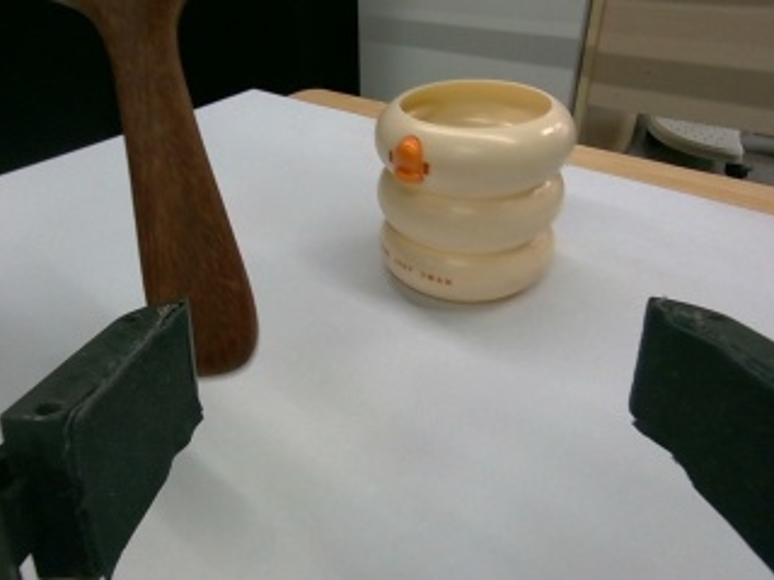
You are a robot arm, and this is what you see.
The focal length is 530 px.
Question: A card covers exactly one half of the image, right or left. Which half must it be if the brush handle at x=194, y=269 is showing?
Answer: right

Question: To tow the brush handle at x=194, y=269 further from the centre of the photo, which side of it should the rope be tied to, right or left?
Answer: left

